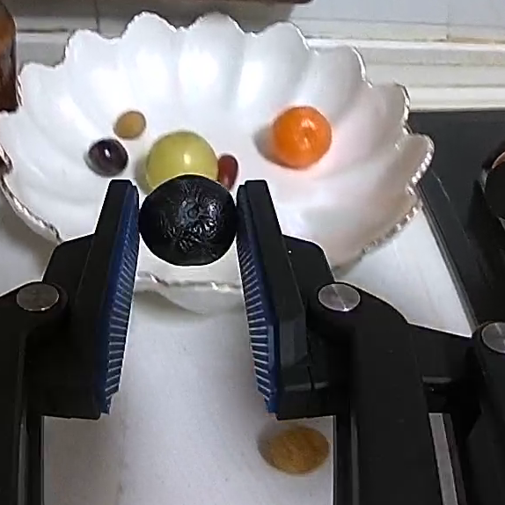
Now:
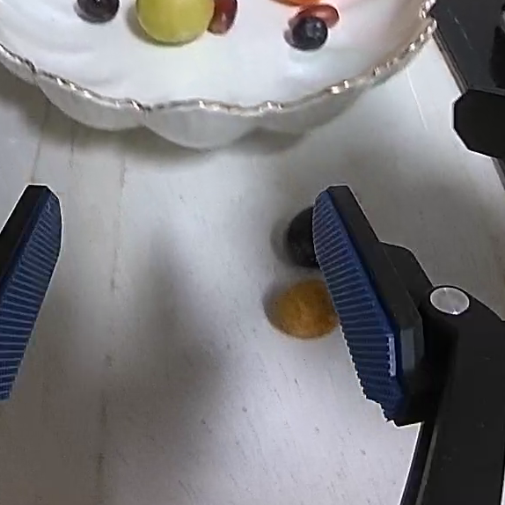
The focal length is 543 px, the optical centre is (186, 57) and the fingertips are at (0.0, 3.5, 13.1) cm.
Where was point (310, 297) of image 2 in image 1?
[299, 441]
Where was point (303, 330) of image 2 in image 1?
[293, 468]
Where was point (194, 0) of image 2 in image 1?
[201, 165]
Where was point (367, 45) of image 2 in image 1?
[355, 211]
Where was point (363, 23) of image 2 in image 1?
[352, 189]
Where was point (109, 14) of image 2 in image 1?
[117, 169]
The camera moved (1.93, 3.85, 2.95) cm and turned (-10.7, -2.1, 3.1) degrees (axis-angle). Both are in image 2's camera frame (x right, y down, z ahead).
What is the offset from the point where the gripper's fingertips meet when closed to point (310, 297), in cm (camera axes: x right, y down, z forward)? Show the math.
Same point in image 1: (299, 441)
Lens distortion: too large to triangulate
Depth by eye: about 19.9 cm
Right of the camera: about 5.0 cm
Down from the camera: about 9.7 cm
Offset = (right, down, depth) - fingertips = (5.0, 9.7, 19.9) - (0.0, 3.5, 13.1) = (5.0, 6.2, 6.8) cm
If I closed now, would that point be between the fingertips? no
